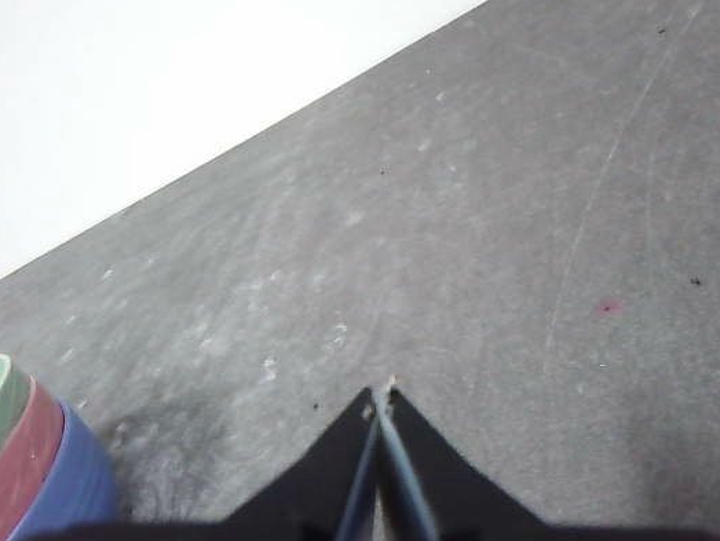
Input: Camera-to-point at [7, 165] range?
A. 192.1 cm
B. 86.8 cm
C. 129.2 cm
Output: B
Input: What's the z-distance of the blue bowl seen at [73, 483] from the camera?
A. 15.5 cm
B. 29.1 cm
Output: B
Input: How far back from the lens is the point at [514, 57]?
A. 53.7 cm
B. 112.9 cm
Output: A
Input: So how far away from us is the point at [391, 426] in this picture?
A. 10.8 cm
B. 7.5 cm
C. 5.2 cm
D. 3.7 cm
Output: A
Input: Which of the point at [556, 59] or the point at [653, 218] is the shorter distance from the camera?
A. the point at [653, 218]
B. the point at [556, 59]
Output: A
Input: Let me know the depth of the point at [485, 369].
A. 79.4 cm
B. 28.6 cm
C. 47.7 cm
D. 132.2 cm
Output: B
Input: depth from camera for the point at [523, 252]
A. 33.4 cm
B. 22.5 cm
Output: A
